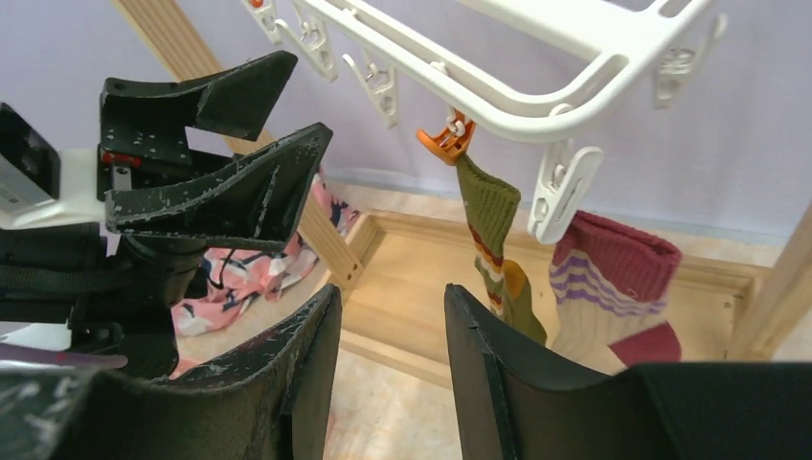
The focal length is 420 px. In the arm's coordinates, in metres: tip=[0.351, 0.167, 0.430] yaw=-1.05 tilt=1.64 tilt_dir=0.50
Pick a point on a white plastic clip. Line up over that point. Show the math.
White plastic clip: at (314, 40)
Going straight down, the gripper lands: below the image
Gap right in the image ≈ -0.056 m
Gap up in the image ≈ 0.211 m
Image right, in the arm's axes = (cos(yaw), sin(yaw)) = (cos(-1.05), sin(-1.05)) = (0.498, -0.867)
Image up, in the arm's axes = (-sin(yaw), cos(yaw)) = (0.867, 0.498)
Move = gap right × image right + gap up × image up = -0.056 × (0.498, -0.867) + 0.211 × (0.867, 0.498) = (0.155, 0.154) m
Goal = tip + move = (0.351, 0.167) + (0.155, 0.154) = (0.506, 0.321) m
Length of the move = √(0.155² + 0.154²) = 0.218 m
Already lined up (within 0.02 m)? 0.218 ≥ 0.02, so no
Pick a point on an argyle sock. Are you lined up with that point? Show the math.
Argyle sock: at (491, 196)
Going straight down, the gripper lands: below the image
Gap right in the image ≈ 0.040 m
Gap up in the image ≈ 0.080 m
Image right, in the arm's axes = (cos(yaw), sin(yaw)) = (cos(-1.05), sin(-1.05)) = (0.498, -0.867)
Image up, in the arm's axes = (-sin(yaw), cos(yaw)) = (0.867, 0.498)
Move = gap right × image right + gap up × image up = 0.040 × (0.498, -0.867) + 0.080 × (0.867, 0.498) = (0.089, 0.005) m
Goal = tip + move = (0.351, 0.167) + (0.089, 0.005) = (0.440, 0.172) m
Length of the move = √(0.089² + 0.005²) = 0.089 m
Lined up (within 0.02 m)? 0.089 ≥ 0.02, so no
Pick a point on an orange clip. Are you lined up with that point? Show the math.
Orange clip: at (446, 146)
Going straight down, the gripper lands: below the image
Gap right in the image ≈ 0.022 m
Gap up in the image ≈ 0.103 m
Image right, in the arm's axes = (cos(yaw), sin(yaw)) = (cos(-1.05), sin(-1.05)) = (0.498, -0.867)
Image up, in the arm's axes = (-sin(yaw), cos(yaw)) = (0.867, 0.498)
Move = gap right × image right + gap up × image up = 0.022 × (0.498, -0.867) + 0.103 × (0.867, 0.498) = (0.100, 0.032) m
Goal = tip + move = (0.351, 0.167) + (0.100, 0.032) = (0.451, 0.199) m
Length of the move = √(0.100² + 0.032²) = 0.105 m
Lined up (within 0.02 m)? 0.105 ≥ 0.02, so no
